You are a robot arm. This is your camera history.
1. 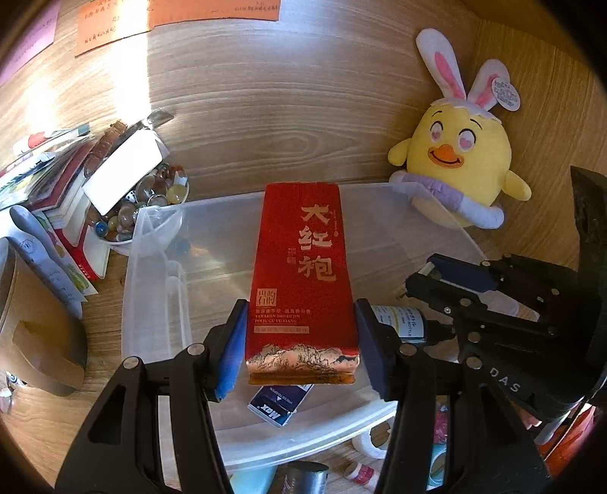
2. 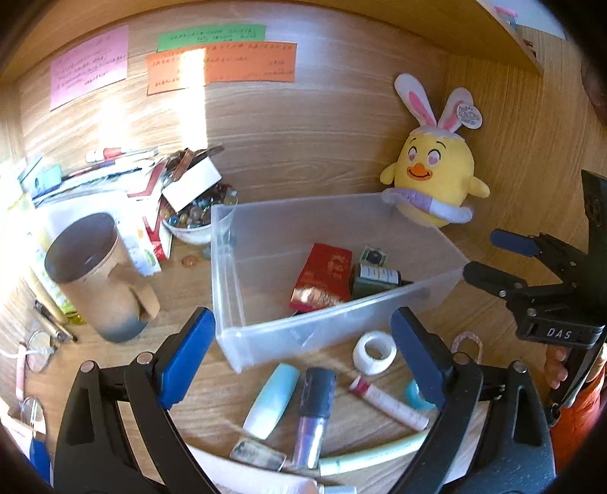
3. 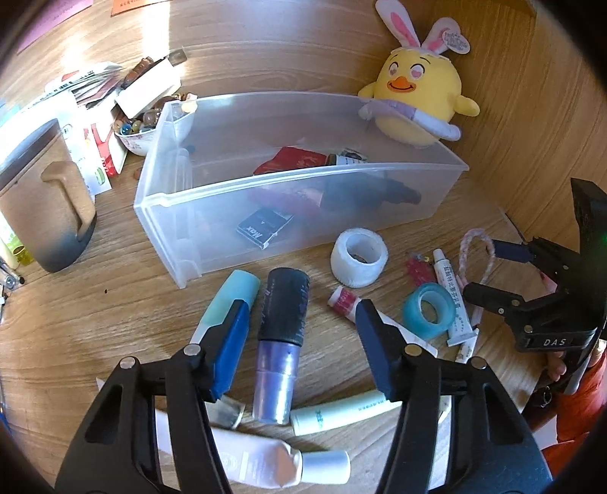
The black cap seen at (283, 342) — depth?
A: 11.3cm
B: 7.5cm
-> A
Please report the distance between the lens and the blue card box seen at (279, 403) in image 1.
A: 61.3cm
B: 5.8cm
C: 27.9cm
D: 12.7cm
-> D
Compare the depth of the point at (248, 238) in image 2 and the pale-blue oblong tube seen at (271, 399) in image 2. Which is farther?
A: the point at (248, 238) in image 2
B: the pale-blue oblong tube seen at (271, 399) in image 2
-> A
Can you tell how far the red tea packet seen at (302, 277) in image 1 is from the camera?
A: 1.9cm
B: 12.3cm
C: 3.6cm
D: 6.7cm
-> B
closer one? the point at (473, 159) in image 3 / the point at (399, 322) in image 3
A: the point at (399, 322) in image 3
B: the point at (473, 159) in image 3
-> A
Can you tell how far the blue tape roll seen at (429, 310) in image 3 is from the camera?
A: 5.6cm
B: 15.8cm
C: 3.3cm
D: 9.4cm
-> B
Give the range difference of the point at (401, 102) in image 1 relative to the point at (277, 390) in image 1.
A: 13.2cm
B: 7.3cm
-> A
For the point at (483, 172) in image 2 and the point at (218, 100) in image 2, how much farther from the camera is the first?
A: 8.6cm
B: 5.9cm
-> B
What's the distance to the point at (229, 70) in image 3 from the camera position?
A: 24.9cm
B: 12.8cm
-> A
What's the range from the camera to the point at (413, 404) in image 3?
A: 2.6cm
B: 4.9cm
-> B
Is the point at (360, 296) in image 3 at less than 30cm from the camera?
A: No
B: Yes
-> B
